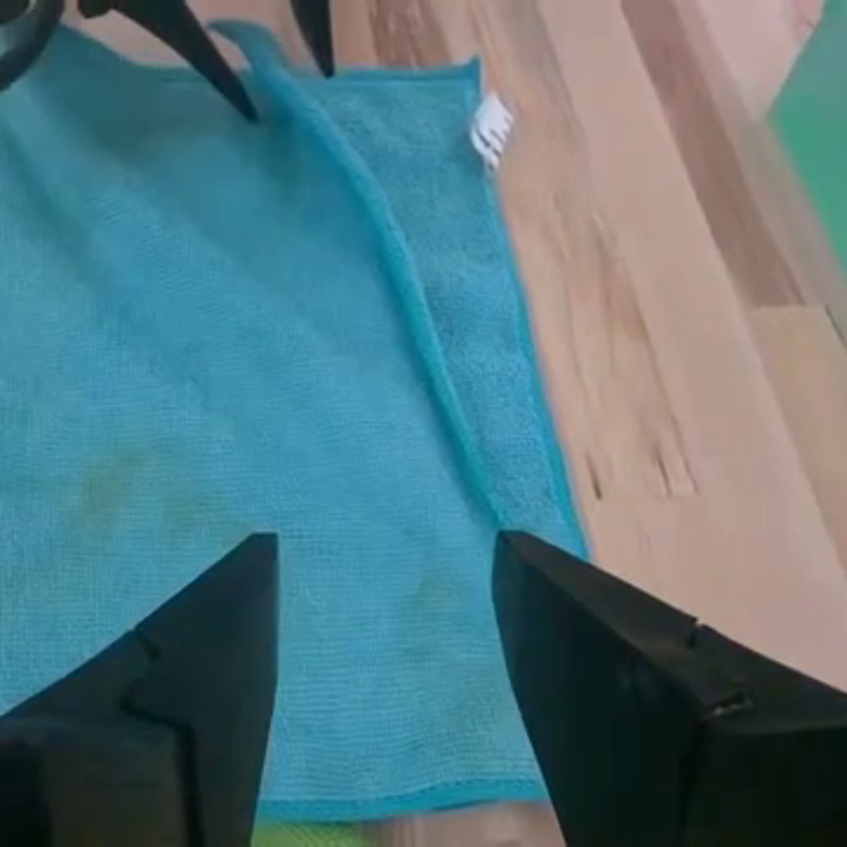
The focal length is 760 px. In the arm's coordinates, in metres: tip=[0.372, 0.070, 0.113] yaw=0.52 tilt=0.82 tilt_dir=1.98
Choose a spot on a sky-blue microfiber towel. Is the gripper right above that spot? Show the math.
Sky-blue microfiber towel: at (241, 363)
Spot straight below the gripper: (299, 680)
Offset right in the picture ≈ -0.022 m
Offset up in the picture ≈ 0.105 m
Picture right, in the arm's axes = (cos(yaw), sin(yaw)) = (cos(0.52), sin(0.52)) = (0.868, 0.497)
Picture up, in the arm's axes = (-sin(yaw), cos(yaw)) = (-0.497, 0.868)
Move = offset right * picture right + offset up * picture up = -0.022 * (0.868, 0.497) + 0.105 * (-0.497, 0.868) = (-0.071, 0.080) m
New position = tip + move = (0.372, 0.070) + (-0.071, 0.080) = (0.301, 0.150) m
Distance to move = sqrt((-0.071)^2 + 0.080^2) = 0.107 m
Lined up (within 0.02 m)? 0.107 >= 0.02, so no
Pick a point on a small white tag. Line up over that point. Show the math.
Small white tag: at (490, 128)
Spot straight below the gripper: (299, 680)
Offset right in the picture ≈ 0.080 m
Offset up in the picture ≈ 0.228 m
Picture right, in the arm's axes = (cos(yaw), sin(yaw)) = (cos(0.52), sin(0.52)) = (0.868, 0.497)
Picture up, in the arm's axes = (-sin(yaw), cos(yaw)) = (-0.497, 0.868)
Move = offset right * picture right + offset up * picture up = 0.080 * (0.868, 0.497) + 0.228 * (-0.497, 0.868) = (-0.044, 0.238) m
New position = tip + move = (0.372, 0.070) + (-0.044, 0.238) = (0.328, 0.308) m
Distance to move = sqrt((-0.044)^2 + 0.238^2) = 0.242 m
Lined up to begin with (within 0.02 m)? 0.242 >= 0.02, so no
